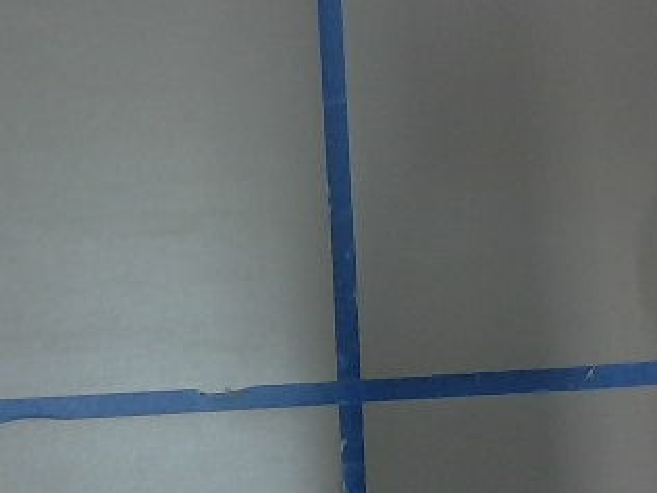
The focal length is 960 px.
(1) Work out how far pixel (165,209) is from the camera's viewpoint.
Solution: 402 millimetres.
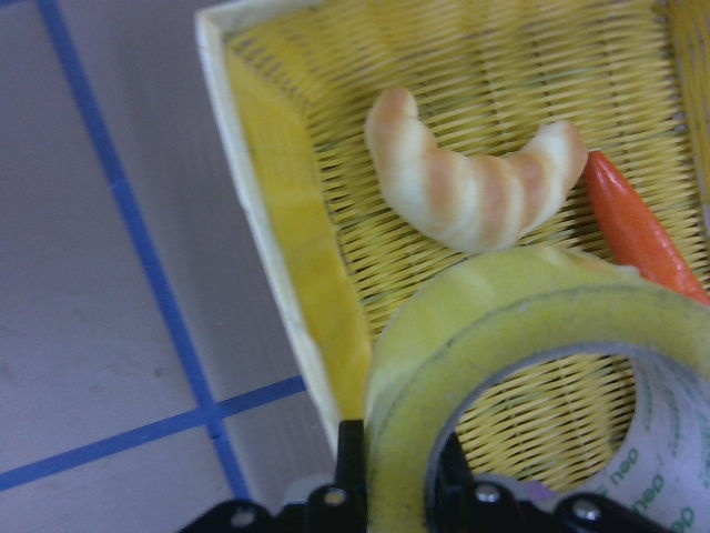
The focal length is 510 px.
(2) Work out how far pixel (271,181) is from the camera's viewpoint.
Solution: 229 millimetres.
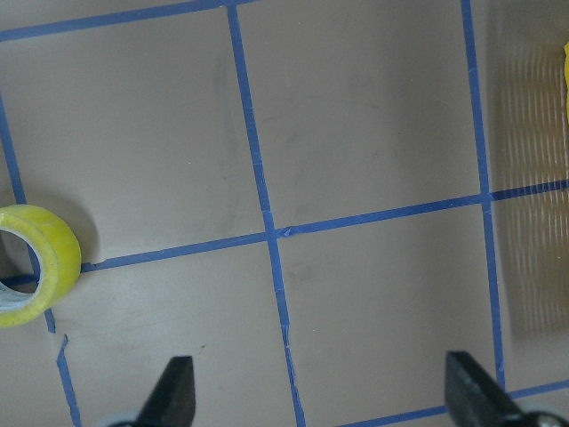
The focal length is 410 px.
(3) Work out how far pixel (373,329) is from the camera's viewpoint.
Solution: 457 millimetres.
